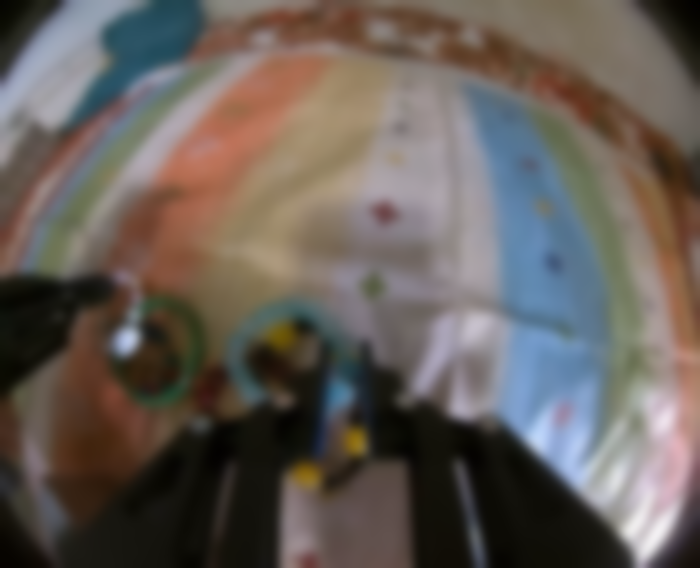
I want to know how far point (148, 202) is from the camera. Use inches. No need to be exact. 7
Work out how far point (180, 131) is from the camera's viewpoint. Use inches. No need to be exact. 9
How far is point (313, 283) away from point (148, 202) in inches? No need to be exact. 7
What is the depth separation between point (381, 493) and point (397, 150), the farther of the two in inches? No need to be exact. 4
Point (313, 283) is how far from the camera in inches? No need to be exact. 6
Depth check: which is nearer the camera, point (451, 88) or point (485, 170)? point (485, 170)
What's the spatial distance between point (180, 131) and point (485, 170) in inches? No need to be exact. 13
